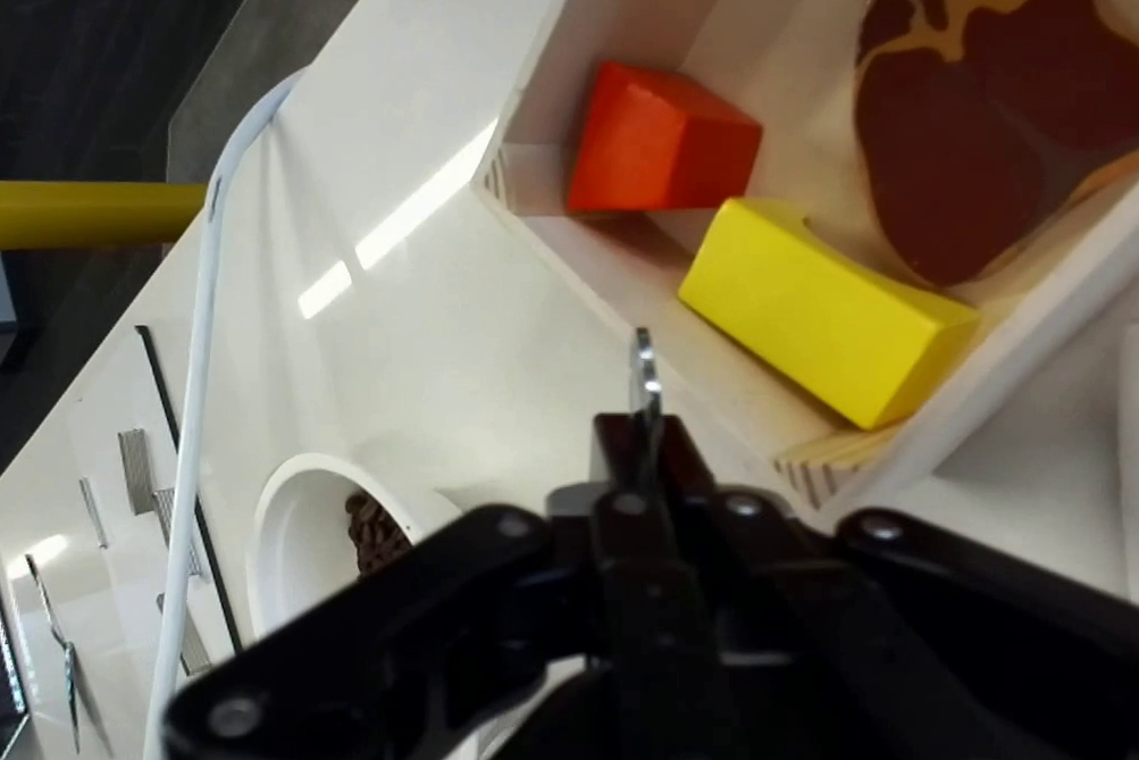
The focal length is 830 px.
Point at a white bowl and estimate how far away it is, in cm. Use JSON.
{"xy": [302, 552], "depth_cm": 36.3}
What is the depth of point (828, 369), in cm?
19.6
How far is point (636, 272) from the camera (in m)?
0.224
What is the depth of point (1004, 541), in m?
0.203
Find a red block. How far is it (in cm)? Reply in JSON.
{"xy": [671, 141], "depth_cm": 20.9}
